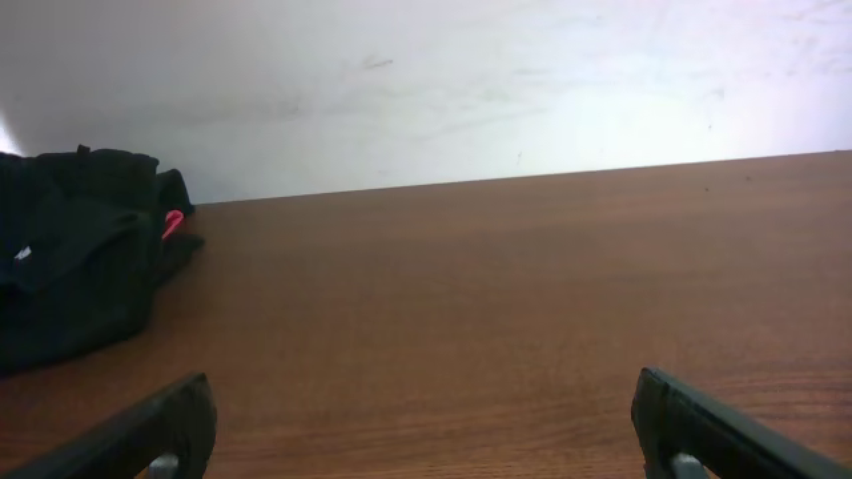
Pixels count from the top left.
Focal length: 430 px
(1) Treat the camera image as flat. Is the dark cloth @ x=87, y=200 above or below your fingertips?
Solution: Above.
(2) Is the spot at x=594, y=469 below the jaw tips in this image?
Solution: Yes.
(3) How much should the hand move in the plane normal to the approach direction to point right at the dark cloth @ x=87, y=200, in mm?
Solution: 317 mm left / 69 mm down.
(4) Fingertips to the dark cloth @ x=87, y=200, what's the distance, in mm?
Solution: Roughly 443 mm.
